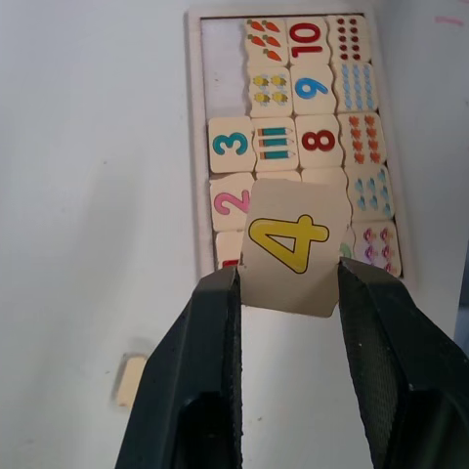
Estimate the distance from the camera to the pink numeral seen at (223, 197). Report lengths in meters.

The distance between the lens and the pink numeral seen at (223, 197) is 0.229 meters.

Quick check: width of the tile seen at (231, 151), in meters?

The tile seen at (231, 151) has a width of 0.026 meters.

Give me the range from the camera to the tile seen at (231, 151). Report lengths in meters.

The tile seen at (231, 151) has a depth from the camera of 0.234 meters.

